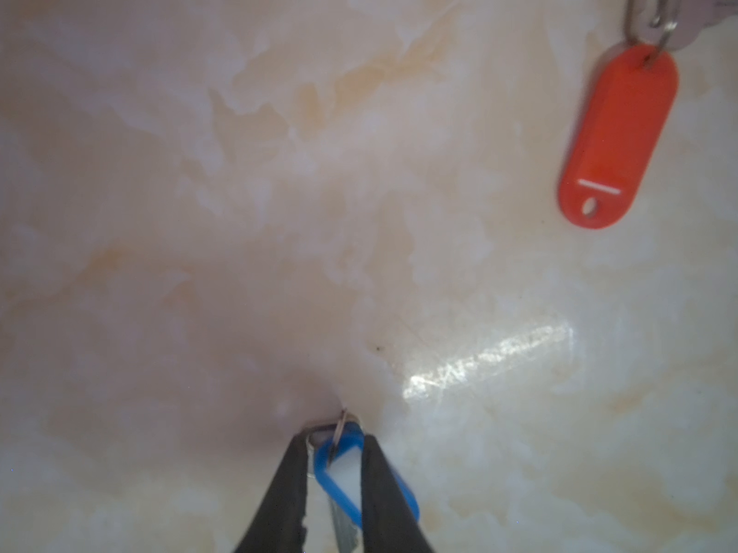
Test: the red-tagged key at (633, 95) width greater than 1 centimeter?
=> Yes
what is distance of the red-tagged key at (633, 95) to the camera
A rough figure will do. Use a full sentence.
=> The range from the camera to the red-tagged key at (633, 95) is 9 centimeters.
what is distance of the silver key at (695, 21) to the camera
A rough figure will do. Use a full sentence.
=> Looking through the camera, the silver key at (695, 21) is about 9 centimeters away.
